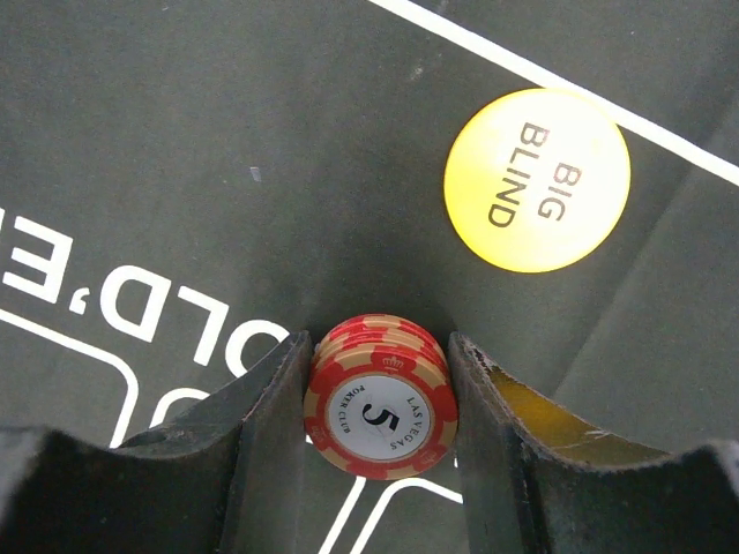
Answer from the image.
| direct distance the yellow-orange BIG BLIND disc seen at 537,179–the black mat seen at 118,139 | 0.11 m |
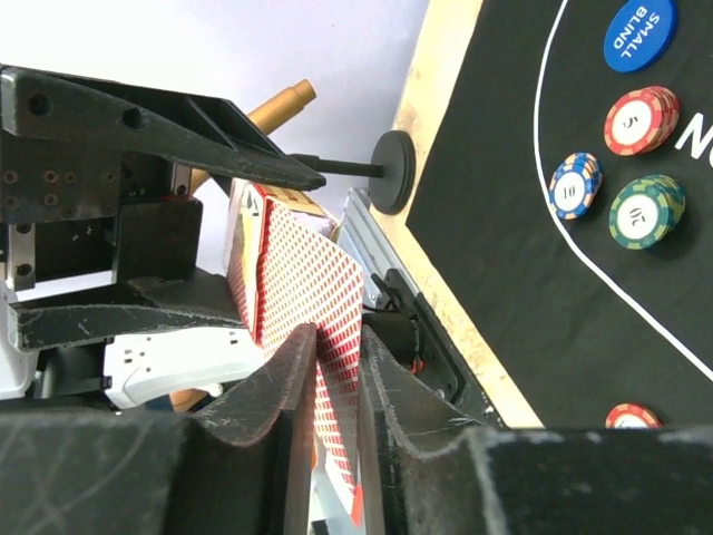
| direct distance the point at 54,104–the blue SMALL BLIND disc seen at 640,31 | 0.34 m |
